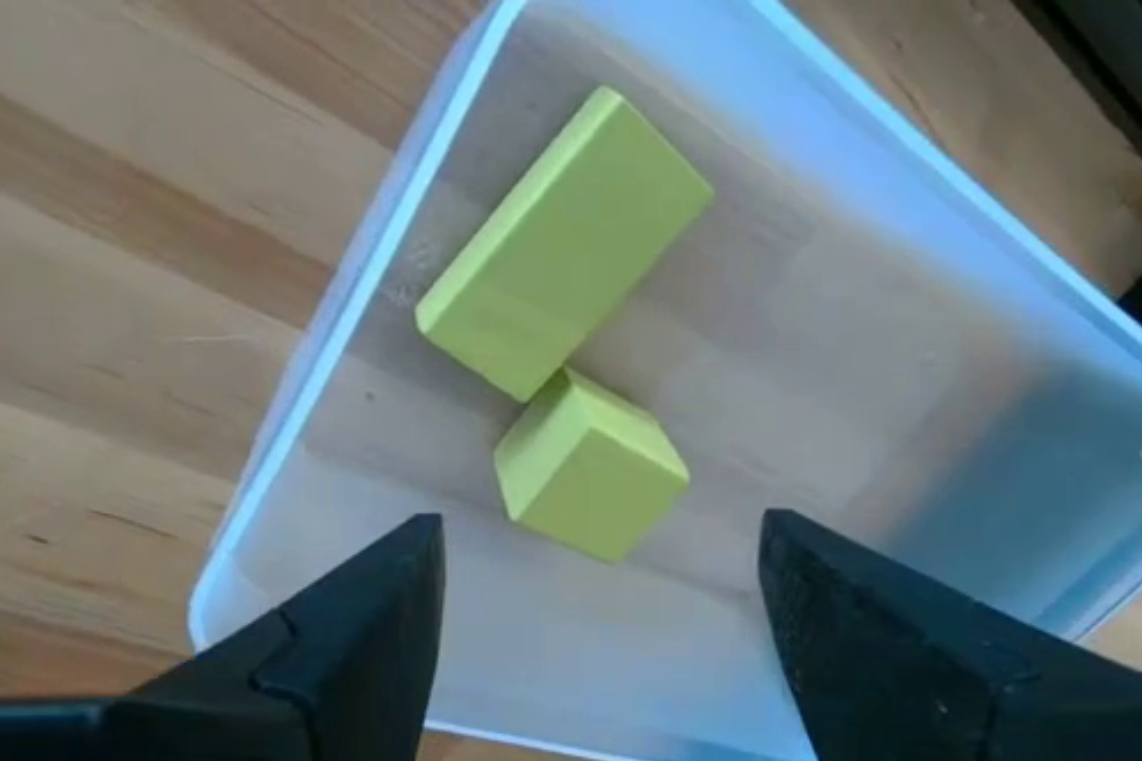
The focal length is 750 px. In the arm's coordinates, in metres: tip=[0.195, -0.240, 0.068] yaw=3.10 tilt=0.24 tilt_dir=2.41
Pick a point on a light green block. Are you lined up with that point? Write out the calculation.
Light green block: pixel (608, 195)
Going straight down, the gripper lands at: (533, 363)
Error right in the picture ~ 0.015 m
Error up in the picture ~ 0.035 m
Picture right, in the arm's axes = (cos(yaw), sin(yaw)) = (cos(3.10), sin(3.10)) = (-0.999, 0.042)
Picture up, in the arm's axes = (-sin(yaw), cos(yaw)) = (-0.042, -0.999)
Move = error right * picture right + error up * picture up = 0.015 * (-0.999, 0.042) + 0.035 * (-0.042, -0.999) = (-0.016, -0.034) m
Target = tip + move = (0.195, -0.240) + (-0.016, -0.034) = (0.179, -0.274) m
Distance to move = sqrt((-0.016)**2 + (-0.034)**2) = 0.038 m
Lined up (within 0.02 m)? 0.038 >= 0.02, so no
